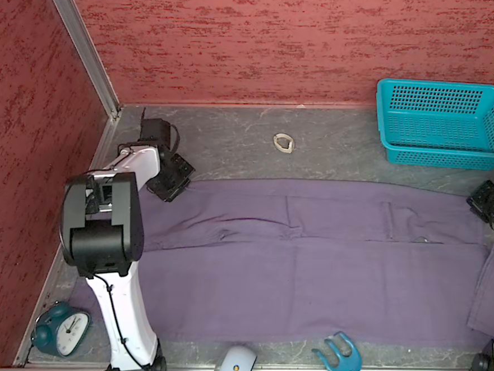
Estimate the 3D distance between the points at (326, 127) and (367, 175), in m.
0.20
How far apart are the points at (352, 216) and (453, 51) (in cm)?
53.9
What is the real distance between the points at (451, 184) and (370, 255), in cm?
31.4
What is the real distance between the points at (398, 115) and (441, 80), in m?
0.16
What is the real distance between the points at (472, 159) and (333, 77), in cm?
45.7
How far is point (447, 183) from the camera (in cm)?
107.5
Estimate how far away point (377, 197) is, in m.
1.04
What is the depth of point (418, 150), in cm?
104.1
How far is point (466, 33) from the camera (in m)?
1.07
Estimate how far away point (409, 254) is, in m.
0.94
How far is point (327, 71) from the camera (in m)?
1.16
